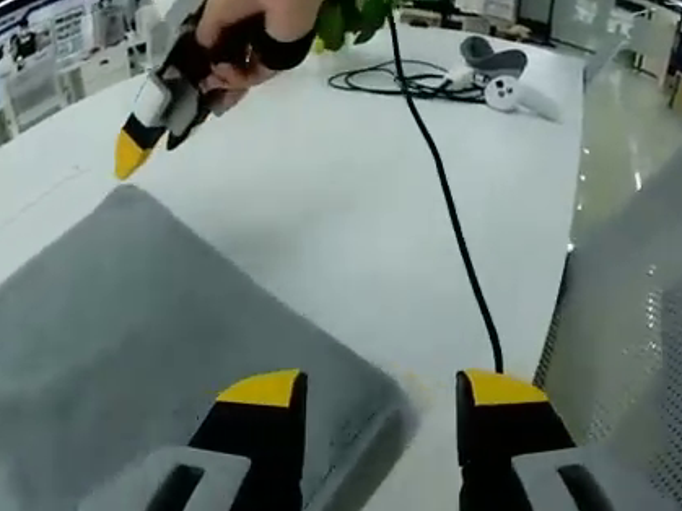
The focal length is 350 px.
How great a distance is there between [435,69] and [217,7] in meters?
0.654

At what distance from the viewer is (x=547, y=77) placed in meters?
0.733

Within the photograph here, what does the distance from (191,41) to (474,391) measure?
24.3 cm

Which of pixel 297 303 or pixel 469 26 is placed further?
pixel 469 26

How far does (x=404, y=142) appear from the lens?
1.319 ft

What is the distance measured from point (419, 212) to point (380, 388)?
168mm

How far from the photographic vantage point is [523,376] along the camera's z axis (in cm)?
17.8

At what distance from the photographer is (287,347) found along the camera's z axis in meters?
0.204

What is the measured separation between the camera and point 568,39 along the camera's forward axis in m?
4.107

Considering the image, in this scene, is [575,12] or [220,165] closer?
[220,165]

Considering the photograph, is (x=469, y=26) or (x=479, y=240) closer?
(x=479, y=240)

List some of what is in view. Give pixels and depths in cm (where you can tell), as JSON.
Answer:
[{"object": "white table", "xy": [326, 163], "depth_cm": 36.4}, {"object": "white controller", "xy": [500, 80], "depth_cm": 48.3}, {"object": "grey towel", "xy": [131, 342], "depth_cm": 20.2}, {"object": "black cable", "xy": [443, 179]}]

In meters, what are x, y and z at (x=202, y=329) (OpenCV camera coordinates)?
(-0.092, 0.050, 0.213)

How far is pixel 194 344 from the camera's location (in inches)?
8.04

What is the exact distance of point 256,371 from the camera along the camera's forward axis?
0.191 metres

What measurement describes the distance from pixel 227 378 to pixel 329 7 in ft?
2.063

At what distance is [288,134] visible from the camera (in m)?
0.426

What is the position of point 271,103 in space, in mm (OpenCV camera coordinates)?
(-123, -245, 524)
